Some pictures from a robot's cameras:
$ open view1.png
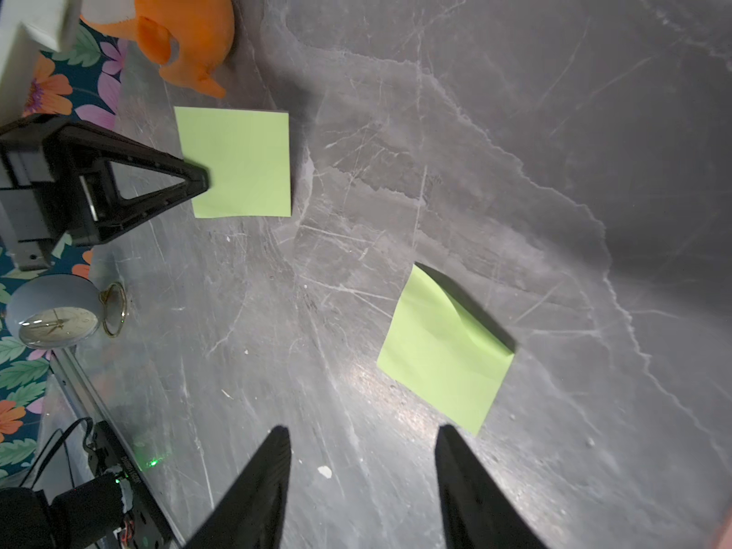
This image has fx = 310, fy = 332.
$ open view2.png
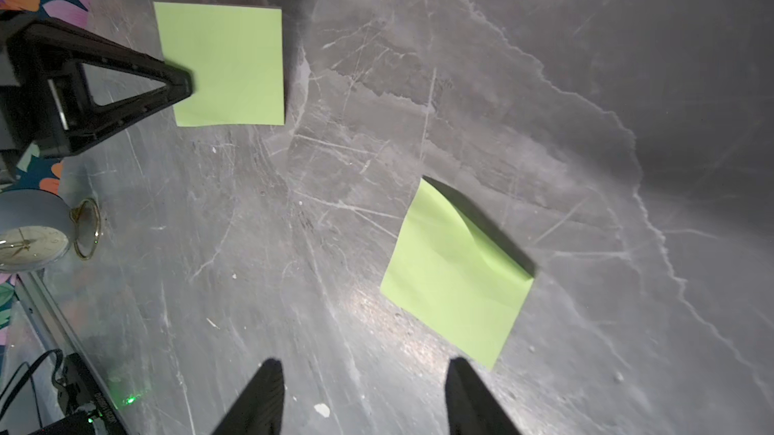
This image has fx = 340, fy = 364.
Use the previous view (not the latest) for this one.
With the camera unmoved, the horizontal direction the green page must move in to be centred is right.
